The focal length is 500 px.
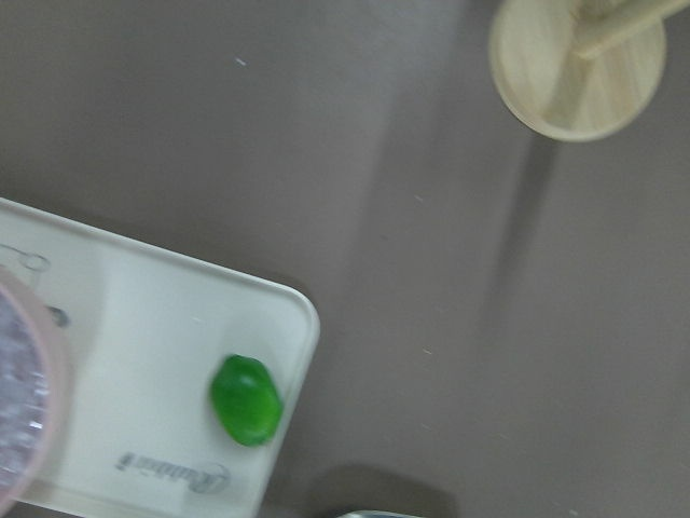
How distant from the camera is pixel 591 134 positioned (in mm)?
411

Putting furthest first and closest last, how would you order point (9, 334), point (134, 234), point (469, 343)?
point (469, 343) > point (134, 234) > point (9, 334)

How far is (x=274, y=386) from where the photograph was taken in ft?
1.220

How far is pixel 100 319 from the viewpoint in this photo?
1.276ft

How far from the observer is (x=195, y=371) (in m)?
0.397

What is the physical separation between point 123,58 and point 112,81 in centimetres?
1.9

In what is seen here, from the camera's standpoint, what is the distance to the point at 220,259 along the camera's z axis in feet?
1.299

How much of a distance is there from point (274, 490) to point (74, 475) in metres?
0.158

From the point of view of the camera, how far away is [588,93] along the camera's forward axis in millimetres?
403

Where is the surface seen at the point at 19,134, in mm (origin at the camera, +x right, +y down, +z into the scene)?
(-248, -93, 377)

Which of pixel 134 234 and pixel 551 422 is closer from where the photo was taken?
pixel 134 234

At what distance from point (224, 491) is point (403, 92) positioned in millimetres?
354

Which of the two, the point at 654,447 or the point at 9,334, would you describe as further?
the point at 654,447

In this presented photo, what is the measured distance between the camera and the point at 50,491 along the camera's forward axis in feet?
1.288

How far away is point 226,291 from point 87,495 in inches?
7.74

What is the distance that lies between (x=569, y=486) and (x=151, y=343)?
1.229 feet

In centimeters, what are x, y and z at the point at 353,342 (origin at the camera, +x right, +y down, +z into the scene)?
(0.6, 7.0, 40.9)

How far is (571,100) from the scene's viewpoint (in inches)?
15.86

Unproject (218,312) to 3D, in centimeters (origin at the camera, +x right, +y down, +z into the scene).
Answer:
(-10.2, 4.4, 39.6)

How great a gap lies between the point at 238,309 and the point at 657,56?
1.315 ft

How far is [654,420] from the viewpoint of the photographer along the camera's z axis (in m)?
0.437

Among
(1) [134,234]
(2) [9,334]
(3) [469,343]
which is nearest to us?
(2) [9,334]

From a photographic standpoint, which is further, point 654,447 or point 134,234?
point 654,447
